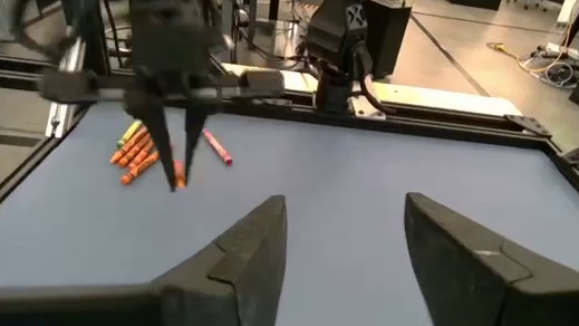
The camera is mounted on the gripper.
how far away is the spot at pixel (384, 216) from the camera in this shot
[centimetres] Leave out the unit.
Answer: 42.2
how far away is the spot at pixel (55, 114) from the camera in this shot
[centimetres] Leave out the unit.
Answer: 47.5
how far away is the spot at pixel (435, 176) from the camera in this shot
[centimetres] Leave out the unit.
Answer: 49.2
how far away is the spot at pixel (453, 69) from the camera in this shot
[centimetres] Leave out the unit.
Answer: 317.3
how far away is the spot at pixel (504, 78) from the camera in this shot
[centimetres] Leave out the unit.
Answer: 318.9
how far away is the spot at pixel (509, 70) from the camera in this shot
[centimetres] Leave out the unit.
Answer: 335.7
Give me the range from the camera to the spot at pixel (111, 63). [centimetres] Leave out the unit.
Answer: 57.0
